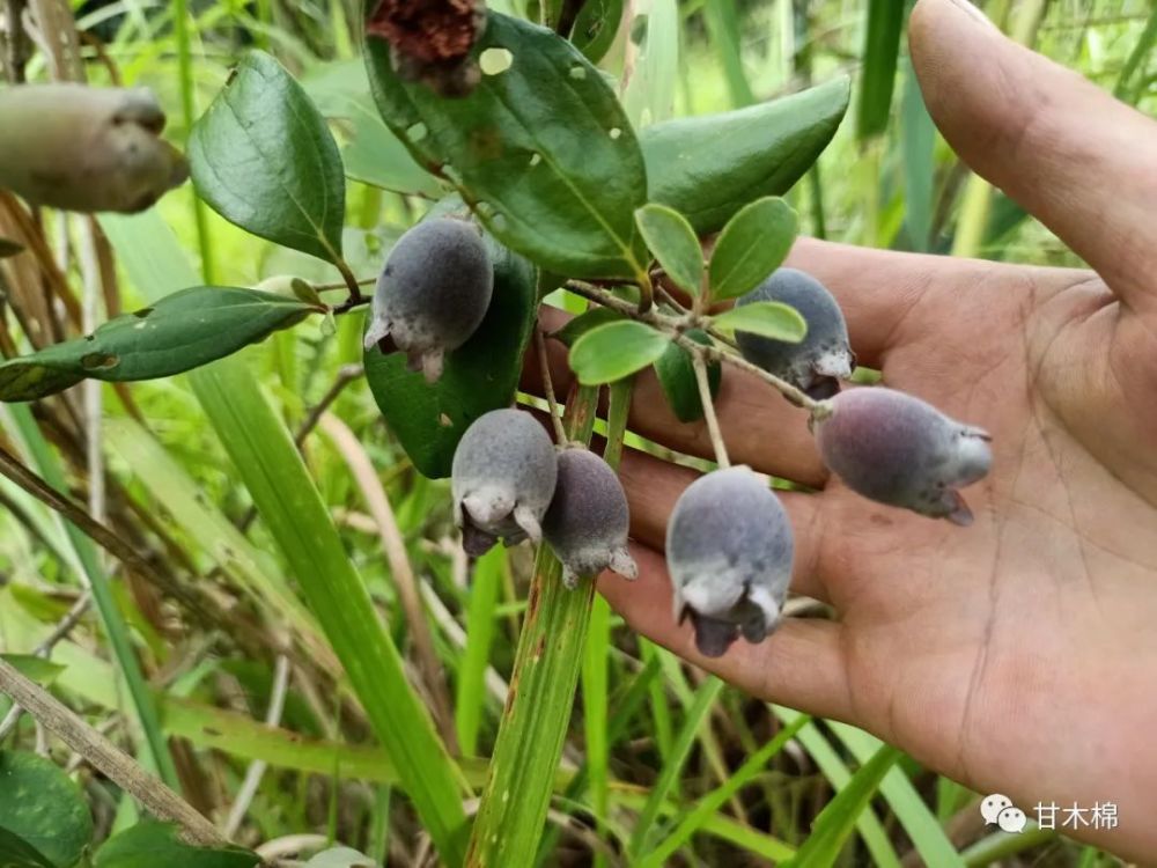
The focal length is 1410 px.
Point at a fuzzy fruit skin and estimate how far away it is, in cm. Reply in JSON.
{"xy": [729, 559], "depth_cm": 19.2}
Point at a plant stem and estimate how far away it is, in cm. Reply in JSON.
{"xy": [695, 347], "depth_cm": 20.9}
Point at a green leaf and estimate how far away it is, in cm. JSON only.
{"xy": [530, 148], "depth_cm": 20.5}
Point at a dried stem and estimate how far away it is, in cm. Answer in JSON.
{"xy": [709, 410], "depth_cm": 20.9}
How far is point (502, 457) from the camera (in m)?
0.209
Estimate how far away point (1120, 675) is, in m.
0.293
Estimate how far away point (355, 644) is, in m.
0.276
